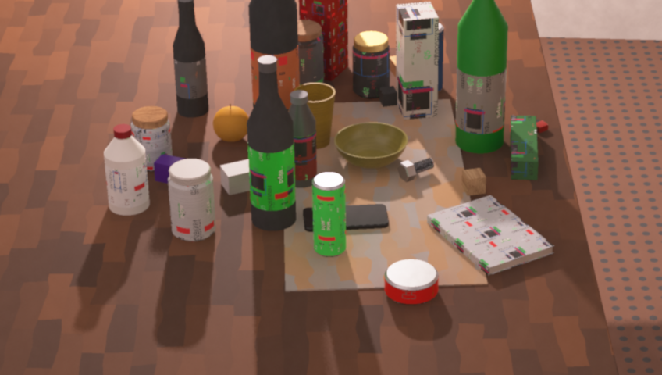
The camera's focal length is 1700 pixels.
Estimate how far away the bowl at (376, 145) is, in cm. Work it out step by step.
Real span: about 12.6 cm
Edges: (336, 145), (406, 145)
Apparent span = 406 - 336 = 70 px
Distance = focal length * real span / apparent span = 1700 * 12.6 / 70 = 306.0 cm
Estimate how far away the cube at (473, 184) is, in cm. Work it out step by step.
Real span: about 4.5 cm
Edges: (472, 168), (475, 194)
Apparent span = sqrt((475 - 472)^2 + (194 - 168)^2) = 26 px
Distance = focal length * real span / apparent span = 1700 * 4.5 / 26 = 294.2 cm
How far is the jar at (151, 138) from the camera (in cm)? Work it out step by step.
Real span: about 5.9 cm
Edges: (136, 140), (170, 137)
Apparent span = sqrt((170 - 136)^2 + (140 - 137)^2) = 34 px
Distance = focal length * real span / apparent span = 1700 * 5.9 / 34 = 295.0 cm
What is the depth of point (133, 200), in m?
2.894
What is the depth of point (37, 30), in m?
3.544
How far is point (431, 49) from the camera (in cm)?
311.1
